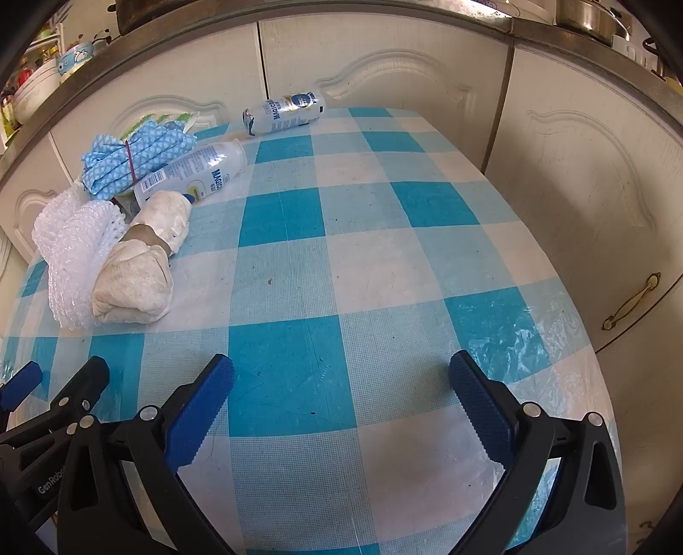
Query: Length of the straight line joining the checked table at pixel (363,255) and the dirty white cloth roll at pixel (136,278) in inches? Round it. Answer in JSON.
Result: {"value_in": 5}
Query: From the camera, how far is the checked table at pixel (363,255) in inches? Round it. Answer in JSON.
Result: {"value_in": 6}
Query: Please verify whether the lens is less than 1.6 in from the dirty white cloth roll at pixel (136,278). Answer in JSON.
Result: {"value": false}
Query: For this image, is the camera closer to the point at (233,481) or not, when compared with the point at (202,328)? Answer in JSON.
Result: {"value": true}
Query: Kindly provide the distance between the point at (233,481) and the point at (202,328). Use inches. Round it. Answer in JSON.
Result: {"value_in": 3}
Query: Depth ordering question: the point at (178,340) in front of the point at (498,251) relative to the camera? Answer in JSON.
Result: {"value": true}
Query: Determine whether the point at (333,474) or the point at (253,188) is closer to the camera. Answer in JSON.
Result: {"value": "point at (333,474)"}
